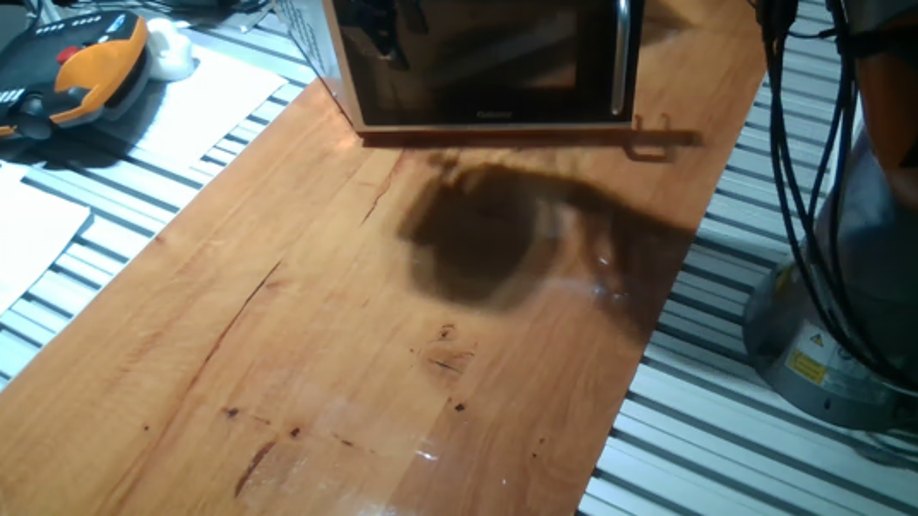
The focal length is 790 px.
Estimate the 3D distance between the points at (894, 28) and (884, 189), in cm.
11.0
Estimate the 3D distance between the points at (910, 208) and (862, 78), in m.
0.09
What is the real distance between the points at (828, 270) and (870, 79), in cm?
23.5
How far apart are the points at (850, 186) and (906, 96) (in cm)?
20.9
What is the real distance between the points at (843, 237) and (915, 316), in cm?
8.6
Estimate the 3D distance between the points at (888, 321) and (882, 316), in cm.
0.7
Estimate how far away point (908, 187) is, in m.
0.52
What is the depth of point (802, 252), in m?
0.72
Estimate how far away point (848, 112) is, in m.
0.54
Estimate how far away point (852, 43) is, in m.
0.51
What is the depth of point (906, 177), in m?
0.51
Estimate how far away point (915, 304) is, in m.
0.66
